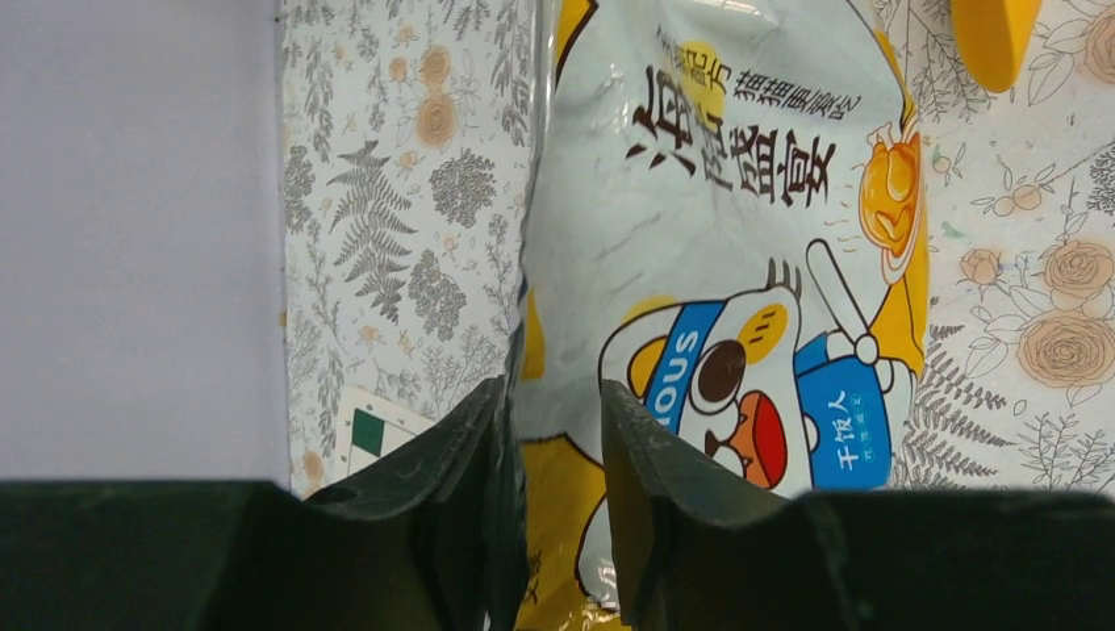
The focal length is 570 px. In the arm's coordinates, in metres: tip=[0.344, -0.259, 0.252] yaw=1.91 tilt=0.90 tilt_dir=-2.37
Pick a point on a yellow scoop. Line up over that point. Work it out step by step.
Yellow scoop: pixel (993, 49)
Going straight down, the gripper lands at: (551, 392)
Offset right in the picture ≈ 0.122 m
Offset up in the picture ≈ 0.134 m
Picture right, in the arm's axes = (cos(yaw), sin(yaw)) = (cos(1.91), sin(1.91)) = (-0.333, 0.943)
Picture up, in the arm's axes = (-sin(yaw), cos(yaw)) = (-0.943, -0.333)
Move = offset right · picture right + offset up · picture up = 0.122 · (-0.333, 0.943) + 0.134 · (-0.943, -0.333) = (-0.167, 0.070) m
Goal = tip + move = (0.344, -0.259) + (-0.167, 0.070) = (0.177, -0.189) m
Length of the move = √((-0.167)² + 0.070²) = 0.181 m
Lined up before moving (within 0.02 m)? 0.181 ≥ 0.02, so no
